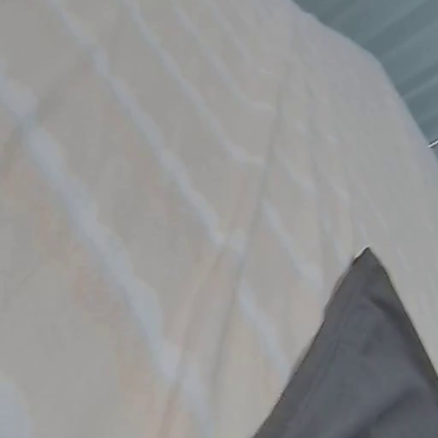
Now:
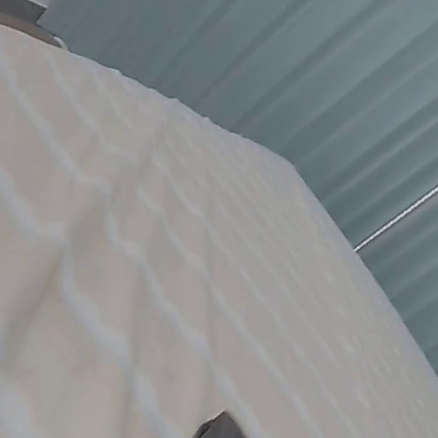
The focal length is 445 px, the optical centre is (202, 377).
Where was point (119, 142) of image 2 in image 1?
[271, 42]
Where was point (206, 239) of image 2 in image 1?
[336, 125]
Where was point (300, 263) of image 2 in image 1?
[393, 154]
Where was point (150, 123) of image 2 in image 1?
[282, 24]
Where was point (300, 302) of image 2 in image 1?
[397, 184]
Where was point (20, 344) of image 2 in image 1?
[268, 178]
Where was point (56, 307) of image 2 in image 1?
[277, 160]
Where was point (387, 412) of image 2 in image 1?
out of view
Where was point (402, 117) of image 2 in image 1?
out of view
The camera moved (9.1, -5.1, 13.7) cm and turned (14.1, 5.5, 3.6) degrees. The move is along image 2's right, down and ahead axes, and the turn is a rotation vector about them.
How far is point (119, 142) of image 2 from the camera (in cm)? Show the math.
Same point in image 1: (271, 42)
Lens distortion: too large to triangulate
Depth by eye: about 38.8 cm
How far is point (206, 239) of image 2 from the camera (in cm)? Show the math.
Same point in image 1: (336, 125)
Lens distortion: too large to triangulate
Depth by eye: about 41.1 cm
